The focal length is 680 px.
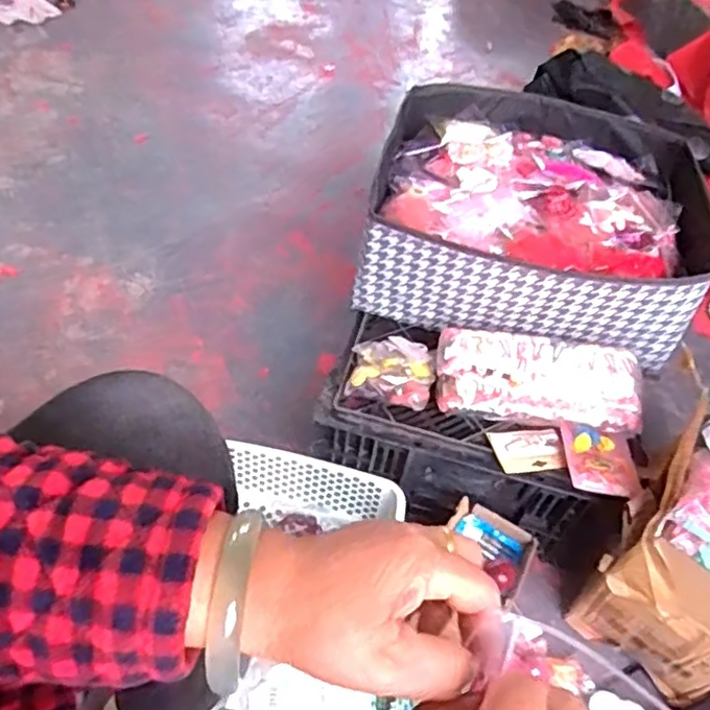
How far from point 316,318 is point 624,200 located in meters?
0.522

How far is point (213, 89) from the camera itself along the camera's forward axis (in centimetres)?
161.4

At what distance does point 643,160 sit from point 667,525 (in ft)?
1.730

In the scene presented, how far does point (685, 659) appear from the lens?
729 millimetres

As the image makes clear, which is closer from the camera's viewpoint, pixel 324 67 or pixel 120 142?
pixel 120 142

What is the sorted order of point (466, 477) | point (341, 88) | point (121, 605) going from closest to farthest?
point (121, 605) < point (466, 477) < point (341, 88)

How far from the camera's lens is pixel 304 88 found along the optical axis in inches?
66.30

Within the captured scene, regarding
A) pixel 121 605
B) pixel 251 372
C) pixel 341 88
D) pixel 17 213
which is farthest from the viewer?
pixel 341 88

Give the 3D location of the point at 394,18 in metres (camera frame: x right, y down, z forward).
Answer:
(0.113, -0.970, 1.959)

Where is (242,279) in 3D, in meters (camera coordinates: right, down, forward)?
(-0.202, -0.136, 1.223)

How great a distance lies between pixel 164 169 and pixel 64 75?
433mm

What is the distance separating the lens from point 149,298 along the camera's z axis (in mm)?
1163

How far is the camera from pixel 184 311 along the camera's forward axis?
1160mm

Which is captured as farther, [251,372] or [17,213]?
[17,213]

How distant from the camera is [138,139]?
4.806 feet

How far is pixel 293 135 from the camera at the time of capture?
154.3 cm

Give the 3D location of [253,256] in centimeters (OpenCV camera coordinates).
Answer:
(-18.9, -18.3, 125.9)

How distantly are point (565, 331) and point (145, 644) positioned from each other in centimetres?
67.0

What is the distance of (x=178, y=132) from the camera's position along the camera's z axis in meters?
1.488

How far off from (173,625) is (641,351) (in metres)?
0.722

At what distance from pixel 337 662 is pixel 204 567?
0.065m

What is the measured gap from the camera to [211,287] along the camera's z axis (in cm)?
120.5

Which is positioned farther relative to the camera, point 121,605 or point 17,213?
point 17,213
